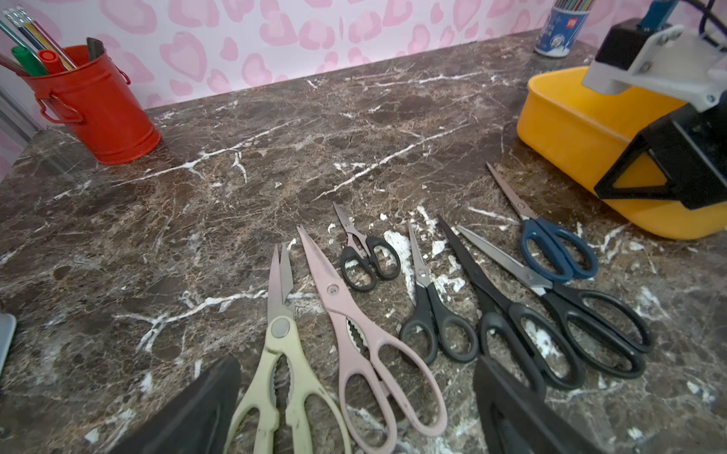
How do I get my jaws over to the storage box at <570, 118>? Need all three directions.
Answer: right 0.239 m, up 0.061 m and forward 0.239 m
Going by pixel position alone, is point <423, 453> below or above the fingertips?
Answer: below
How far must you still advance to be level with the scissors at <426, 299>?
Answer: 0.115 m
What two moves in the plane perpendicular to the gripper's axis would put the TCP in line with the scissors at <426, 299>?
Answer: right 0.064 m and down 0.071 m
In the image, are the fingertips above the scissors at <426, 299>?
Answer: no
